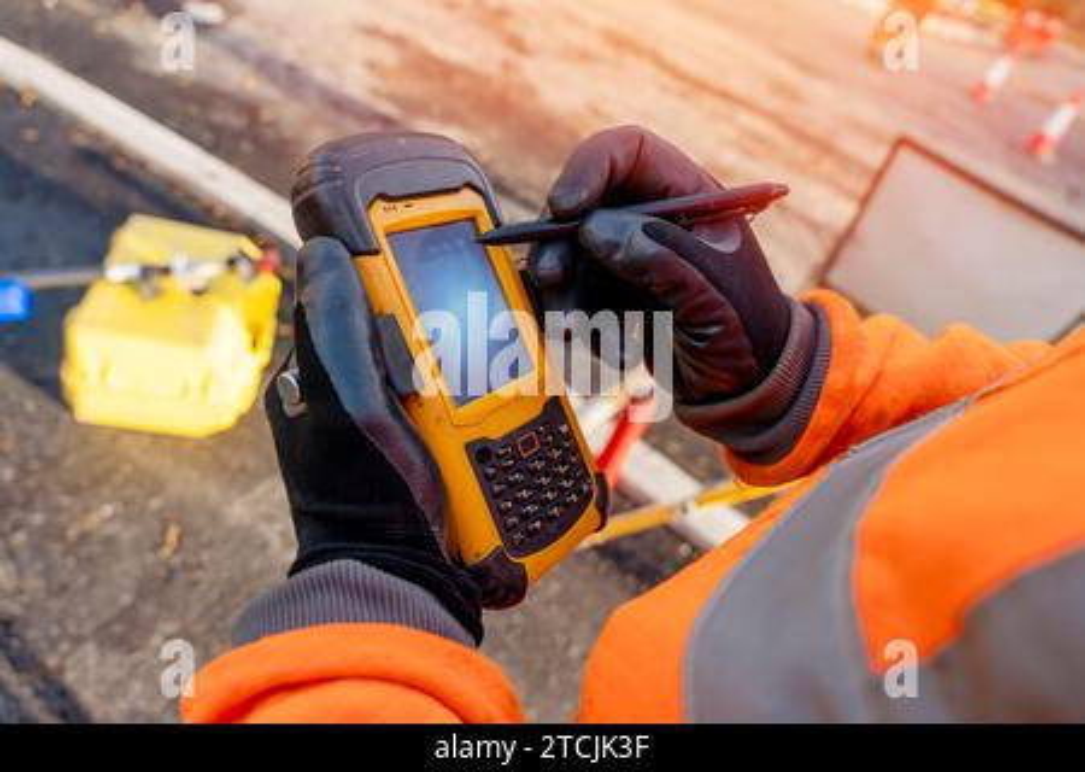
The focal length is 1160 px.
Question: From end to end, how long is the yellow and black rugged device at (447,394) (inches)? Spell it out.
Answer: eight inches

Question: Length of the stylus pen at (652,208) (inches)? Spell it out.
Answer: six inches

